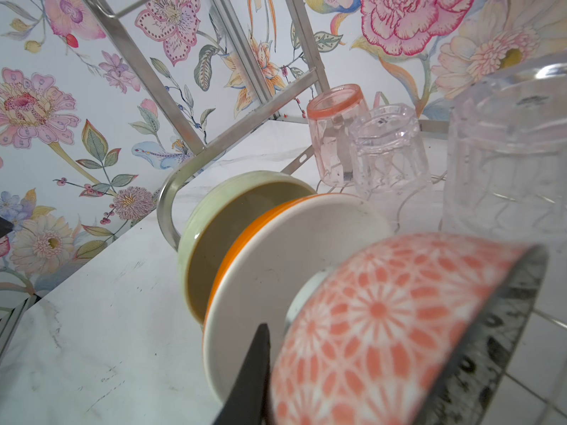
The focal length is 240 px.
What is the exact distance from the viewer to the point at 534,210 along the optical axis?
0.349ft

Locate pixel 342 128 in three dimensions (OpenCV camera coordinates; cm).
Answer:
(5.4, -7.4, 21.6)

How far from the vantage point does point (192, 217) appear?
147 millimetres

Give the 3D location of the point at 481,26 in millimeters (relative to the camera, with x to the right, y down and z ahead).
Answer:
(224, -198, 258)

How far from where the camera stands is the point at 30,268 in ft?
1.828

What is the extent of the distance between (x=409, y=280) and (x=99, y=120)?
686 mm

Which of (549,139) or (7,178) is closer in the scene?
(549,139)

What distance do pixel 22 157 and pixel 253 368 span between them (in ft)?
2.263

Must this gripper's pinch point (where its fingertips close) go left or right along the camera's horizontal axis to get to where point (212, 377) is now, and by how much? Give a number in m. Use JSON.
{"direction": "left", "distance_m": 0.029}

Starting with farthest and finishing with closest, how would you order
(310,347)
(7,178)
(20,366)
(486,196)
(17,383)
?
(7,178) > (20,366) > (17,383) > (486,196) > (310,347)

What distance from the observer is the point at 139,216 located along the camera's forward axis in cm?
64.4

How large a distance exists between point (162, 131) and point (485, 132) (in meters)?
0.662

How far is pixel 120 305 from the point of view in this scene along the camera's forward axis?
38.6 centimetres

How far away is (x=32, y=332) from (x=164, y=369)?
37.9cm

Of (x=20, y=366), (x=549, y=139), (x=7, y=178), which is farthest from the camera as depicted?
(x=7, y=178)

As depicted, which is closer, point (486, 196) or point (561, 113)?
point (561, 113)

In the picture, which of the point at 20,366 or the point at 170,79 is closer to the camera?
the point at 20,366

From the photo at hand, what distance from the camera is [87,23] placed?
1.545ft

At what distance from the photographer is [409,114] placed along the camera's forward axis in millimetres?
167

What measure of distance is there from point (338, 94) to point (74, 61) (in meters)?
0.575

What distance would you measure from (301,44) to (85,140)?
1.791 ft

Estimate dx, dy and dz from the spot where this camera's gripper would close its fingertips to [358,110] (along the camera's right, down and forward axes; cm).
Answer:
(6.7, -13.2, 11.3)

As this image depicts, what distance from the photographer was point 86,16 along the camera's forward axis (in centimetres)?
46.8

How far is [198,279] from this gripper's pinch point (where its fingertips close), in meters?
0.068

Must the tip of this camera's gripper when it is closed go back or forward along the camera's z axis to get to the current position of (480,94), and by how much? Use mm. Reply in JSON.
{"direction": "forward", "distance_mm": 22}

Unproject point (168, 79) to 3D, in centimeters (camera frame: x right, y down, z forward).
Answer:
(-28.2, -30.8, 57.5)

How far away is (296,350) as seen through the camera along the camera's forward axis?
6.4cm
